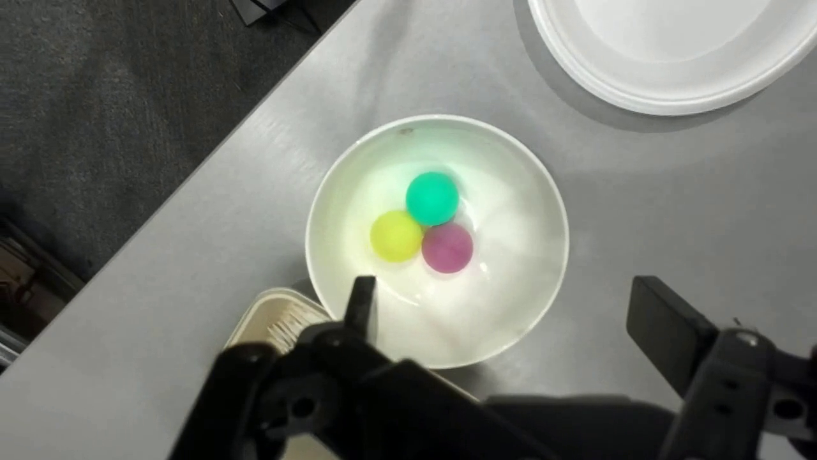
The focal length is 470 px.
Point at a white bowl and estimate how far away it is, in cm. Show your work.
Position in the image: (523, 191)
Endpoints: (334, 162), (544, 313)
Size in pixels = √((544 - 334)² + (313 - 162)²) = 259 px
True size ≈ 17.3 cm
Distance = focal length · true size / size in pixels = 470 · 17.3 / 259 = 31.4 cm
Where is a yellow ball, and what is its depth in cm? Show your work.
Position in the image: (396, 236)
Endpoints: (376, 219), (414, 255)
Size in pixels = √((414 - 376)² + (255 - 219)²) = 52 px
True size ≈ 4.0 cm
Distance = focal length · true size / size in pixels = 470 · 4.0 / 52 = 36.2 cm
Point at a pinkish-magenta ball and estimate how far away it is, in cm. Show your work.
Position in the image: (447, 248)
Endpoints: (423, 255), (472, 241)
Size in pixels = √((472 - 423)² + (255 - 241)²) = 51 px
True size ≈ 3.8 cm
Distance = focal length · true size / size in pixels = 470 · 3.8 / 51 = 35.0 cm
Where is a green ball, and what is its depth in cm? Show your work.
Position in the image: (432, 199)
Endpoints: (432, 170), (432, 226)
Size in pixels = 226 - 170 = 56 px
True size ≈ 4.0 cm
Distance = focal length · true size / size in pixels = 470 · 4.0 / 56 = 33.6 cm
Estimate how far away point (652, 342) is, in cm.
14.3
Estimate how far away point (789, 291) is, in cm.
38.4
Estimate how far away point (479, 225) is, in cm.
36.4
